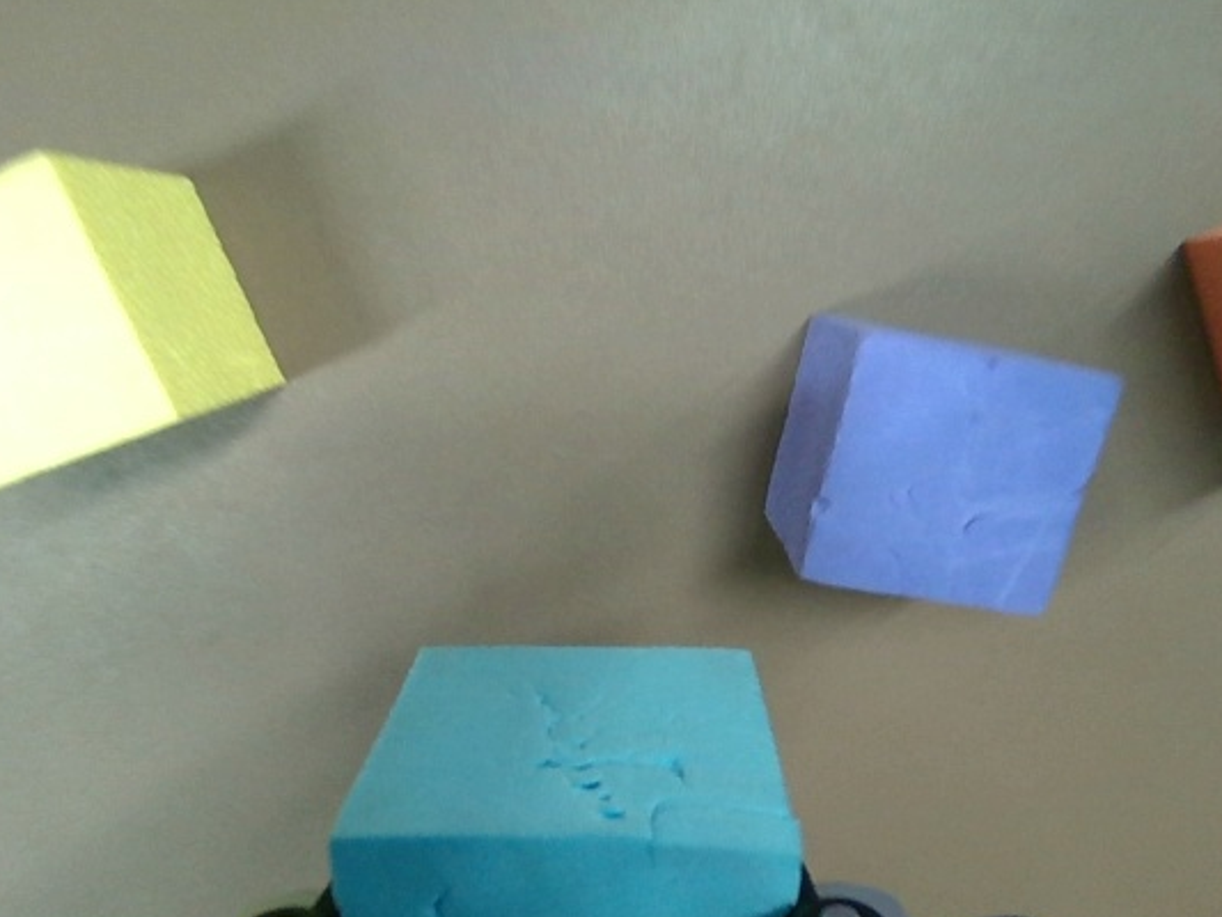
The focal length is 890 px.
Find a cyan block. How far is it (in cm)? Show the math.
Location: (567, 858)
Edges: (331, 849), (799, 849)
Apparent span = 799 − 331 = 468 px
Physical span ≈ 5.9 cm
Distance from the camera = focal length × physical span / apparent span = 890 × 5.9 / 468 = 11.2 cm
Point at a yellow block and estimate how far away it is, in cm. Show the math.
Location: (76, 317)
Edges: (3, 167), (104, 447)
Apparent span = √((104 − 3)² + (447 − 167)²) = 298 px
Physical span ≈ 6.1 cm
Distance from the camera = focal length × physical span / apparent span = 890 × 6.1 / 298 = 18.2 cm
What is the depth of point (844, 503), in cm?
20.2
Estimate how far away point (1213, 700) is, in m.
0.276
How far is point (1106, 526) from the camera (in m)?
0.262
